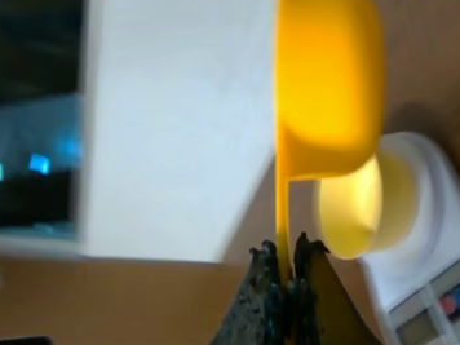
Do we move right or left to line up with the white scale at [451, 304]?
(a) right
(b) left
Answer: a
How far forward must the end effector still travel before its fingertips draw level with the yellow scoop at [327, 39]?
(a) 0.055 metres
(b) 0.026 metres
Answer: b
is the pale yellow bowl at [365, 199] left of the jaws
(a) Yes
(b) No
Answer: b
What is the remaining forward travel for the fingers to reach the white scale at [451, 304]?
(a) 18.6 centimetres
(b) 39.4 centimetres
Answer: a
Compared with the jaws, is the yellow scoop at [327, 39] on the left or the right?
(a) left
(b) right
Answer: b
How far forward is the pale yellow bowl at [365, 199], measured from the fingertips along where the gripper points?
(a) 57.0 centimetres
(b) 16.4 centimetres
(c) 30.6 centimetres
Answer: c
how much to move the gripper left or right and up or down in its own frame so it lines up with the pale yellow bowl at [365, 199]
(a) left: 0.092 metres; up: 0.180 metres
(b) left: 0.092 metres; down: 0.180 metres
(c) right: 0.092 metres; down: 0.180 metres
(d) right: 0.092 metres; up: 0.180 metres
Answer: c
